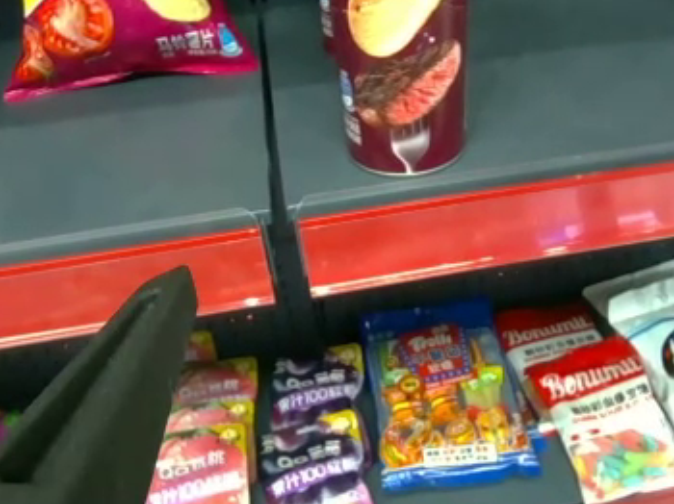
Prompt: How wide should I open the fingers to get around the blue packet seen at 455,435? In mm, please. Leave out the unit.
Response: 152

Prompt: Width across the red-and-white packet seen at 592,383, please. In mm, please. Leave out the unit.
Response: 109

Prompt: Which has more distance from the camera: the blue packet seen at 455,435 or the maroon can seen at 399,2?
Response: blue packet

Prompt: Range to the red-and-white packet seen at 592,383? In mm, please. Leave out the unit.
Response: 678

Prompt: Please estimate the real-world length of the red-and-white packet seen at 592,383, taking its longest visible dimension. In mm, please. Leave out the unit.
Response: 164

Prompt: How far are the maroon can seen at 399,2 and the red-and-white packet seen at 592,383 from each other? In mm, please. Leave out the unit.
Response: 503

